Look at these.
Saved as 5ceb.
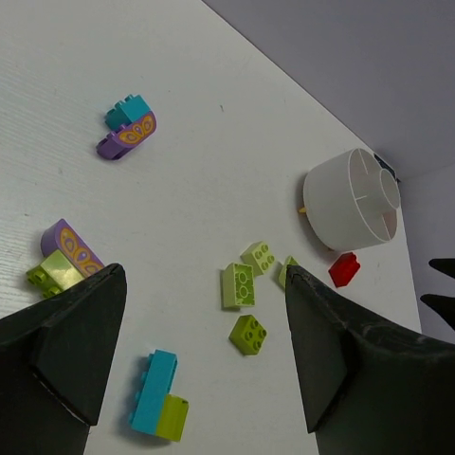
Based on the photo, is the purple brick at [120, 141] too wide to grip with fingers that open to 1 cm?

yes

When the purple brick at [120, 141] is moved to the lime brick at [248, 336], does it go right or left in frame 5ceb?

right

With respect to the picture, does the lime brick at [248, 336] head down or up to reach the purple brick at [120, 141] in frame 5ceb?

up

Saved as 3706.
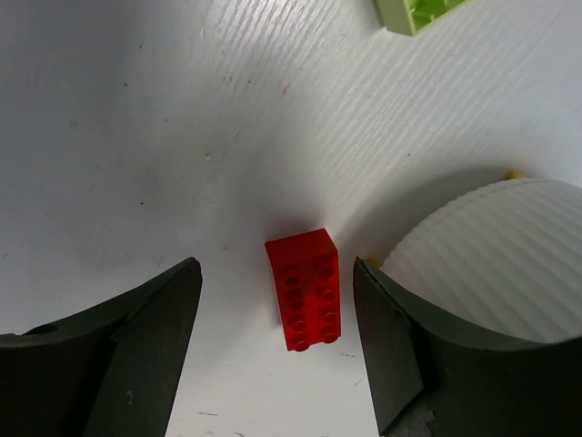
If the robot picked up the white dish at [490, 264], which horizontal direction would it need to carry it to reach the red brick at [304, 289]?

left

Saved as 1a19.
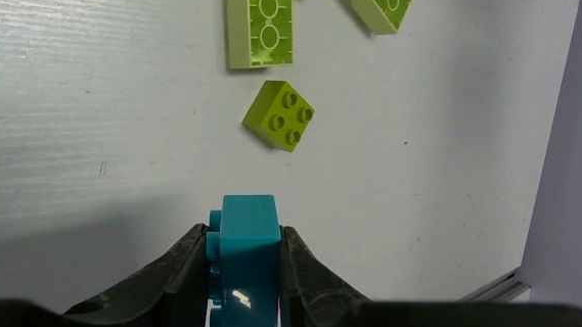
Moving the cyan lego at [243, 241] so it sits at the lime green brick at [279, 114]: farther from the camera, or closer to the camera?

farther

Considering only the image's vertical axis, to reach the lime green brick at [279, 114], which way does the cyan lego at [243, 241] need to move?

up

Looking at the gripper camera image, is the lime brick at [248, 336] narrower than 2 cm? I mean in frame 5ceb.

no

